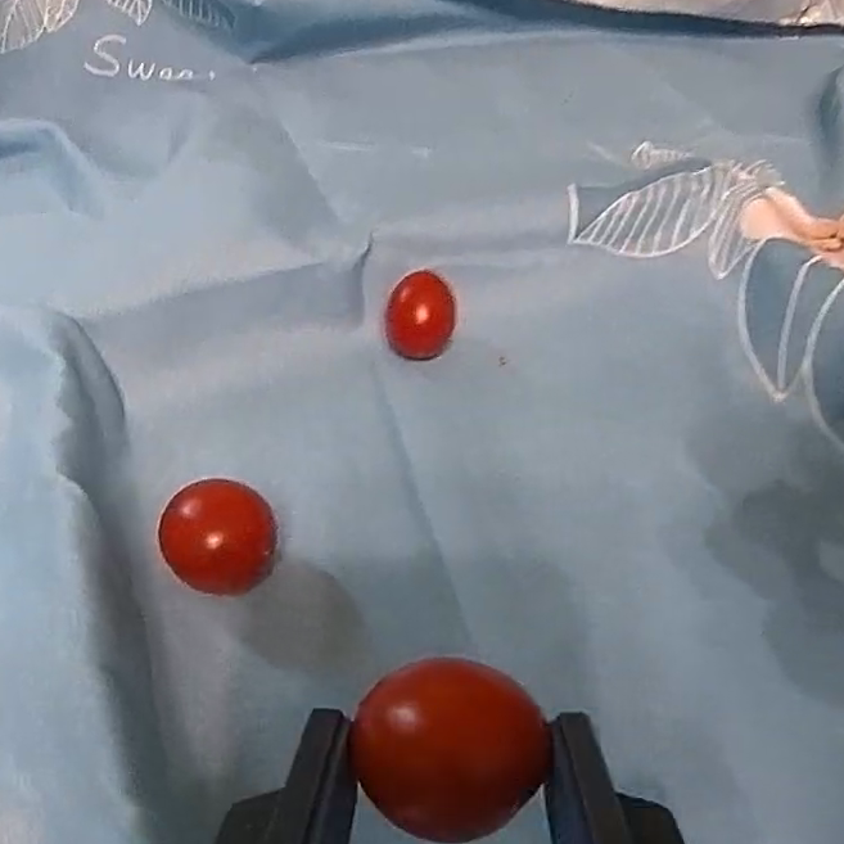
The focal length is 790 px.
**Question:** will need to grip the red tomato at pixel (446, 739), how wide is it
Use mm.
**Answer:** 28 millimetres

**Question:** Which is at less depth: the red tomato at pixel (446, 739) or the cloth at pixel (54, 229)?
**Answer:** the red tomato

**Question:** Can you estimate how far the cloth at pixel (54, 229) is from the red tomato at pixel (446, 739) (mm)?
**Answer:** 299 millimetres

